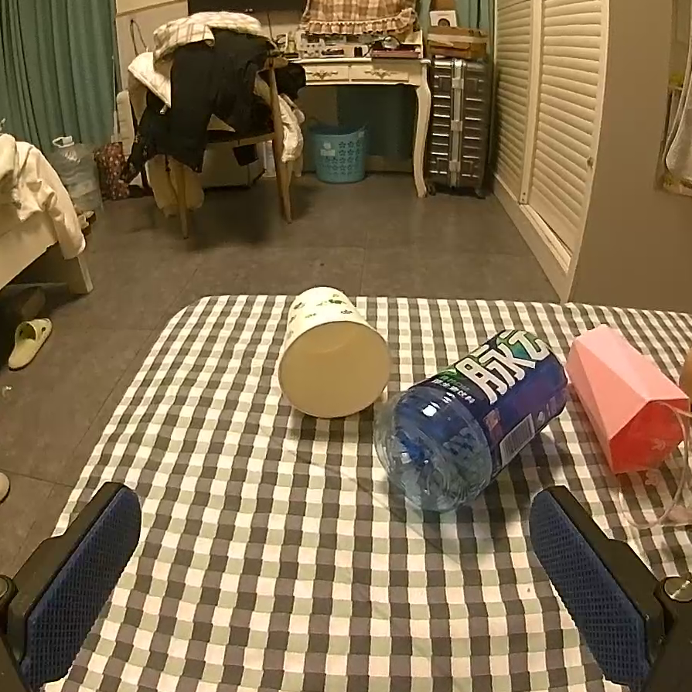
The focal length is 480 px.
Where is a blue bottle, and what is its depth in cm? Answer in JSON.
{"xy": [448, 432], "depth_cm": 22.6}
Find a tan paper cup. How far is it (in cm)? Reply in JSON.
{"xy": [335, 363], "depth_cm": 29.8}
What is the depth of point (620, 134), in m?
1.014
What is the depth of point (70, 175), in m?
2.245
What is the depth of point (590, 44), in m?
1.074
